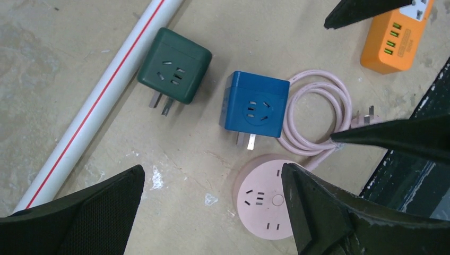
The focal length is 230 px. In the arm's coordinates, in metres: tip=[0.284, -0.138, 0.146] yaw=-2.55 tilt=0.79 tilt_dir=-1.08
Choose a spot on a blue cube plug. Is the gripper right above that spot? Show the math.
Blue cube plug: at (257, 93)
Where the gripper would land: (209, 142)
Error right in the image ≈ 0.045 m
Error up in the image ≈ 0.056 m
Image right, in the arm's axes = (cos(yaw), sin(yaw)) = (cos(-2.55), sin(-2.55)) = (-0.830, -0.558)
Image up, in the arm's axes = (-sin(yaw), cos(yaw)) = (0.558, -0.830)
Move = error right × image right + error up × image up = 0.045 × (-0.830, -0.558) + 0.056 × (0.558, -0.830) = (-0.006, -0.072) m
Goal = tip + move = (0.284, -0.138) + (-0.006, -0.072) = (0.278, -0.210) m
Length of the move = √((-0.006)² + (-0.072)²) = 0.072 m
Lined up (within 0.02 m)? 0.072 ≥ 0.02, so no
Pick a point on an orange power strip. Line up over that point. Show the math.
Orange power strip: at (397, 26)
Where the gripper would land: (209, 142)
Error right in the image ≈ 0.226 m
Error up in the image ≈ 0.143 m
Image right, in the arm's axes = (cos(yaw), sin(yaw)) = (cos(-2.55), sin(-2.55)) = (-0.830, -0.558)
Image up, in the arm's axes = (-sin(yaw), cos(yaw)) = (0.558, -0.830)
Move = error right × image right + error up × image up = 0.226 × (-0.830, -0.558) + 0.143 × (0.558, -0.830) = (-0.108, -0.245) m
Goal = tip + move = (0.284, -0.138) + (-0.108, -0.245) = (0.176, -0.383) m
Length of the move = √((-0.108)² + (-0.245)²) = 0.268 m
Lined up to begin with (within 0.02 m)? 0.268 ≥ 0.02, so no
